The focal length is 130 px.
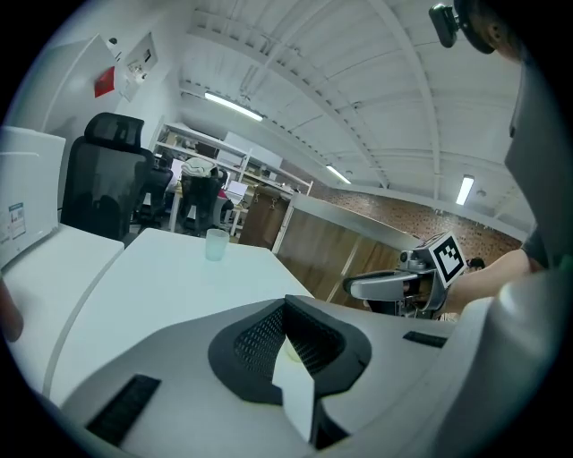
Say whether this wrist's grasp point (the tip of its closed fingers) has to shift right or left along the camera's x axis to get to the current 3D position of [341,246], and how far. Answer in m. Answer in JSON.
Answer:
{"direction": "right", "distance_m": 0.247}

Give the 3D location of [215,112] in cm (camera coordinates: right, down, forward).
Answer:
(-168.5, -278.8, 243.9)

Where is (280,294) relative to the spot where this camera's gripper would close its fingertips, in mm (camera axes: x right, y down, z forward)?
(-23, 159, 292)

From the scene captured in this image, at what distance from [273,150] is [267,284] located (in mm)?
4040

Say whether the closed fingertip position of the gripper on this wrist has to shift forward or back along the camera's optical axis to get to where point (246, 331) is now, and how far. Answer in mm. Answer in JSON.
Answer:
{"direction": "back", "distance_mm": 52}

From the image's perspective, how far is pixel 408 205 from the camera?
298.7cm

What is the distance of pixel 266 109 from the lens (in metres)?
2.373

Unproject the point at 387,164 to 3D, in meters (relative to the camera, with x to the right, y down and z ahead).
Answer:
(2.464, -1.548, 2.645)

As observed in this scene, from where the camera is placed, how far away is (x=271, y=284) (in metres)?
0.437

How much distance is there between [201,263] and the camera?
395 millimetres

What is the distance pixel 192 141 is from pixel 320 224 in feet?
14.300

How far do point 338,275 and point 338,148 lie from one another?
3.428 m

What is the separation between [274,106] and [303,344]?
3.331 m

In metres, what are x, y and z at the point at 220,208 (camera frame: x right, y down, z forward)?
(-0.831, -0.244, 1.632)

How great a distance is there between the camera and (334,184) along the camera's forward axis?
189.05 inches

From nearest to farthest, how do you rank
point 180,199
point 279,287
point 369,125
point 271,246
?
point 279,287 < point 271,246 < point 180,199 < point 369,125

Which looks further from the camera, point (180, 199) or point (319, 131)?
point (319, 131)

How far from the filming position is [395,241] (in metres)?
0.487

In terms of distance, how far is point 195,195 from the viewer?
1.398 m

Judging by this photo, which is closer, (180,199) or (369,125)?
(180,199)

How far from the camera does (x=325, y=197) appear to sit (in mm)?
5220

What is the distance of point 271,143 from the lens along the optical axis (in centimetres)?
349.0

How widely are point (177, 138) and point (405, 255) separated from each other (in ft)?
11.720

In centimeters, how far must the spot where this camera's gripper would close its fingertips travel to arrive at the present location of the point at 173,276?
35.3

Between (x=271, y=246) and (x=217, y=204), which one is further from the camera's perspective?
(x=217, y=204)

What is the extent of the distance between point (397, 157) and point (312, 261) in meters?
3.239

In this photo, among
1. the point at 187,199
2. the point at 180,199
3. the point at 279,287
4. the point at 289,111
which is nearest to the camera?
the point at 279,287
